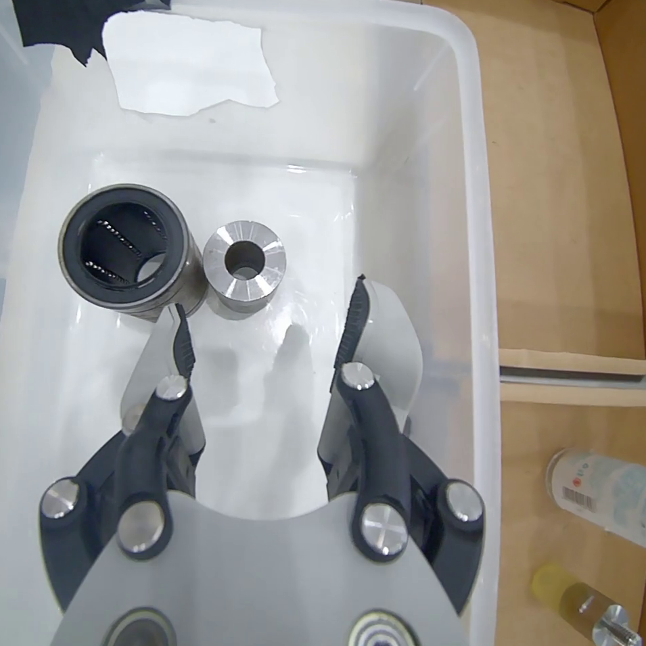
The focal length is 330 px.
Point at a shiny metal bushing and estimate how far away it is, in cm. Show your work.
Pixel: (244, 257)
Edge pixels: (214, 233), (273, 292)
Size in pixels = sqrt((273 - 214)^2 + (292 - 233)^2) = 83 px
Physical size: about 3.9 cm
Depth = focal length * physical size / size in pixels = 330 * 3.9 / 83 = 15.5 cm
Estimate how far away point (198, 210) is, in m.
0.202
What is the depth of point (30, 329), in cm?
18.5
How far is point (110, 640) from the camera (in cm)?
4.3
